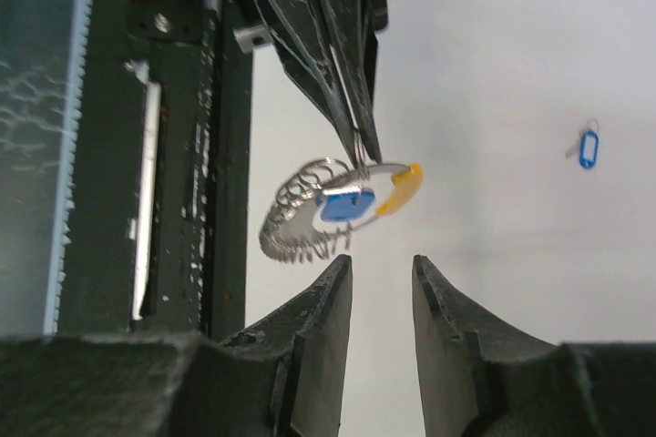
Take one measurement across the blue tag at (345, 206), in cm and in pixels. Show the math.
Real size: about 2.4 cm
Edges: (322, 211), (373, 202)
Size in pixels = sqrt((373 - 322)^2 + (211 - 202)^2) = 52 px
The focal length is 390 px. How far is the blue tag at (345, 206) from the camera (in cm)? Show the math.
Distance = focal length * real size / size in pixels = 390 * 2.4 / 52 = 18.0 cm
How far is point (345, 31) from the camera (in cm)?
15.3
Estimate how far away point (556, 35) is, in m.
0.498
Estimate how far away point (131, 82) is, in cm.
38.3
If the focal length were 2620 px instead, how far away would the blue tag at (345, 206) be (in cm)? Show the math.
Distance = focal length * real size / size in pixels = 2620 * 2.4 / 52 = 120.9 cm
